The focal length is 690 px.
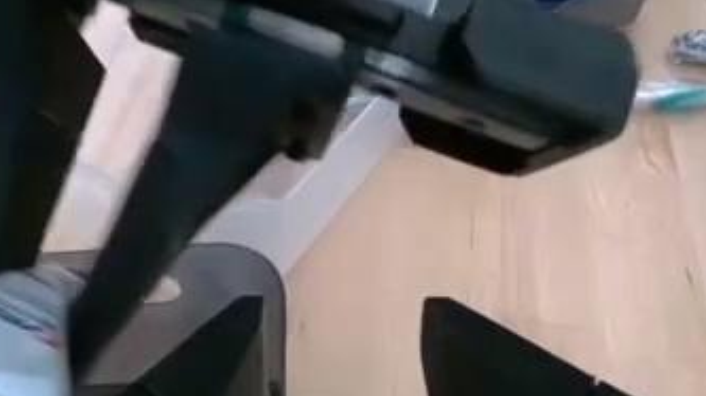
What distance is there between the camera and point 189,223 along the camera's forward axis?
0.13 metres

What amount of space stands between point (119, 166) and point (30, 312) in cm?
26.6

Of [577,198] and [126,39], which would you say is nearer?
[577,198]

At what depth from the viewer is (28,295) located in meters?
0.13

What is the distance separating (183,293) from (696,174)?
0.926 feet

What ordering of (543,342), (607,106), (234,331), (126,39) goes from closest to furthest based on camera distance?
(234,331)
(607,106)
(543,342)
(126,39)

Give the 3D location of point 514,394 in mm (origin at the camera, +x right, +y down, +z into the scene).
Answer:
(17, 21, 74)

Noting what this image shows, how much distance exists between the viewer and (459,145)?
169 mm

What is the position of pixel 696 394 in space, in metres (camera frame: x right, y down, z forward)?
(0.140, 0.081, 0.293)

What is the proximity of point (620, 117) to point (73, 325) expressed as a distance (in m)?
0.11

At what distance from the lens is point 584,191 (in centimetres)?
37.2

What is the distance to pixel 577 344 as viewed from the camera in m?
0.31

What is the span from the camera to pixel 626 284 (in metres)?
0.33

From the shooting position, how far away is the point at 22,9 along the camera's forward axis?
11.6cm

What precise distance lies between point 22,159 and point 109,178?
0.25 metres

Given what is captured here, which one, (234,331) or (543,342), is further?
(543,342)

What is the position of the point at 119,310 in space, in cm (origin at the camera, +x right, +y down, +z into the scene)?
(-4.5, 2.2, 12.8)

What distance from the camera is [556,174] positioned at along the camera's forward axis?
1.246ft

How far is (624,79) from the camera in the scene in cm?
12.4

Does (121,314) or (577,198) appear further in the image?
(577,198)

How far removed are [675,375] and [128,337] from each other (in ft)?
0.74

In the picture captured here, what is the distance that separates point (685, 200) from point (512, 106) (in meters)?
0.28

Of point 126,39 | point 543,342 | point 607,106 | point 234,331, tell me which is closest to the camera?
point 234,331
